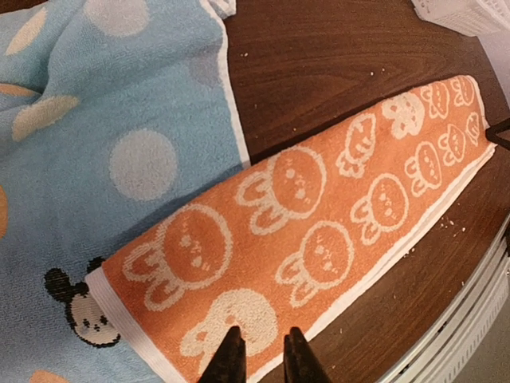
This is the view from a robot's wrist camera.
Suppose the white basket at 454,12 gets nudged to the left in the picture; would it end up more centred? yes
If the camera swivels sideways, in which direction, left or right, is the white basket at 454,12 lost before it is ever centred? left
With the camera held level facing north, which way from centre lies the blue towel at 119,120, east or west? west
